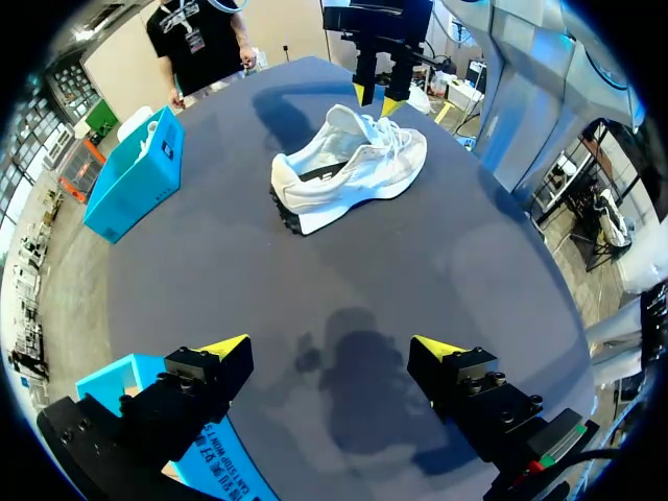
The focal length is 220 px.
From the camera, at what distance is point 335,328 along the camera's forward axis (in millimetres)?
282

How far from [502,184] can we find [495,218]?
18.89 inches

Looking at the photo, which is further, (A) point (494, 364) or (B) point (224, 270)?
(B) point (224, 270)

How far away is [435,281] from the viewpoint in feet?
0.954

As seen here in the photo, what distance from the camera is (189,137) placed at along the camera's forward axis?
54.4 centimetres

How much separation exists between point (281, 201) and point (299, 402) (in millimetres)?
284

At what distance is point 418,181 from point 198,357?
0.400m

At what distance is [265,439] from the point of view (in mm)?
222

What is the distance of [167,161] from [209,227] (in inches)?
10.07

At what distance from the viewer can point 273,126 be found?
47.9 cm

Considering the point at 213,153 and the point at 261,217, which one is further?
the point at 213,153

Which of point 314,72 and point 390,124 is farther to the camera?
point 314,72

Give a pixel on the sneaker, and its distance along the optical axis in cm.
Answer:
[349, 166], 26.5 cm

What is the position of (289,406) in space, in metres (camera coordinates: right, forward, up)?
(-0.057, 0.243, -0.203)

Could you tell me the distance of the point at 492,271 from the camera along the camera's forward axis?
283mm

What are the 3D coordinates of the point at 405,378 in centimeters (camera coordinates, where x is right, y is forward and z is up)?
(9.6, 24.5, -16.0)

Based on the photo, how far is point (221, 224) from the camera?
1.218 ft

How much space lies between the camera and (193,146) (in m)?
0.510
